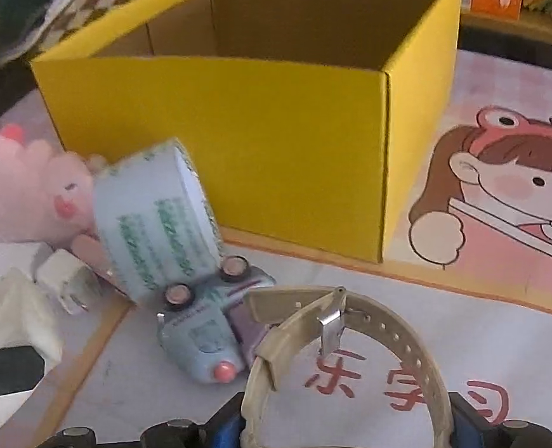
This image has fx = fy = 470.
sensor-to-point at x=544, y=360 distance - 20.3cm.
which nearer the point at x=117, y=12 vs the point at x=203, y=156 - The point at x=203, y=156.
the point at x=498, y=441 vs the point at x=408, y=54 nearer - The point at x=498, y=441.
